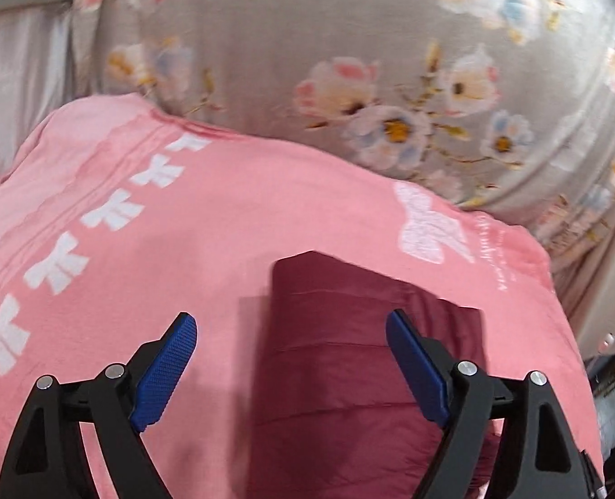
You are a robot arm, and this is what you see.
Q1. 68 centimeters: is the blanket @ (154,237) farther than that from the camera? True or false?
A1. false

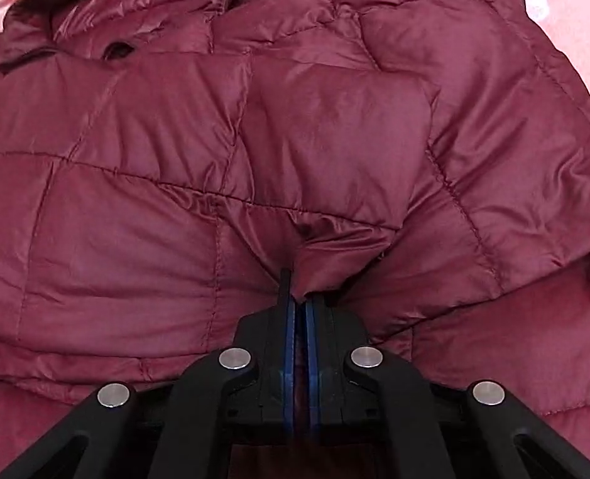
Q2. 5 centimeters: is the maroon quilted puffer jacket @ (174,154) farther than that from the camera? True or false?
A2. true

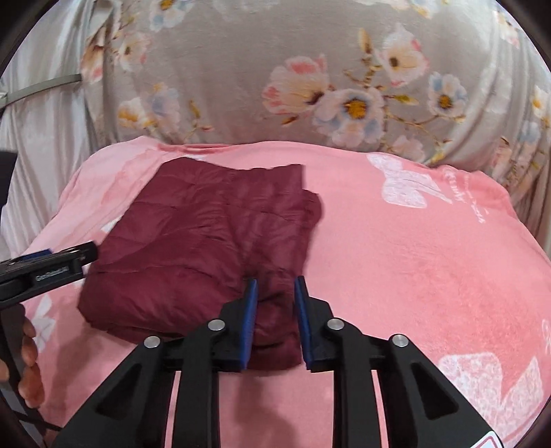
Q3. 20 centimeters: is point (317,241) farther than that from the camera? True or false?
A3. true

